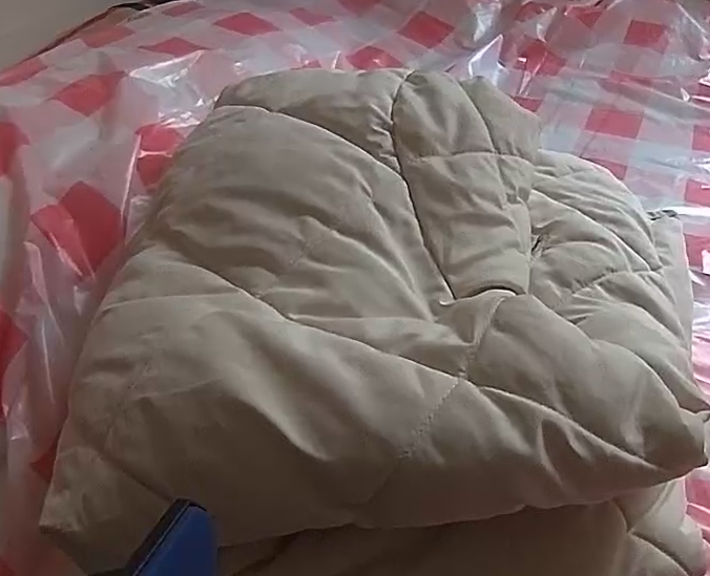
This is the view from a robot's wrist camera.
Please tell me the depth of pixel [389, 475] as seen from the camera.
20.1 cm
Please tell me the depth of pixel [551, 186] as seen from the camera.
36.5 cm
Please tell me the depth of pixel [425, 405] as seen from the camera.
20.3 cm
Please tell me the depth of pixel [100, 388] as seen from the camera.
24.0 cm
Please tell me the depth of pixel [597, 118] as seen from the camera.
65.1 cm
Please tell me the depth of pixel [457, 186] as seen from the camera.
30.6 cm
